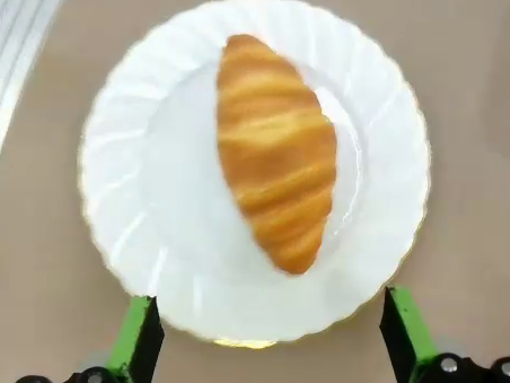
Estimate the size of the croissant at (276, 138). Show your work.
Physical size ≈ 12.5 cm
Opposite edges: (276, 53), (276, 266)
Size in the image = 266 − 53 = 213 px
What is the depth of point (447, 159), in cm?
25.3
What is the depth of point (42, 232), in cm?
27.5
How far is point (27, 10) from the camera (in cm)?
42.3
